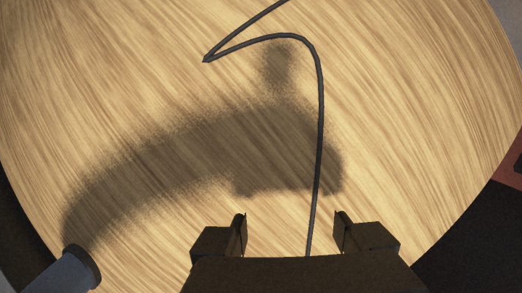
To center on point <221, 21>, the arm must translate left.
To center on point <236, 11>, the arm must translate left.
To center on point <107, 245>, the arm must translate left.
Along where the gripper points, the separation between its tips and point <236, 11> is 5.4 cm.
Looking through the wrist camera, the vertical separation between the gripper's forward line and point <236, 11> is 20.0 cm up.
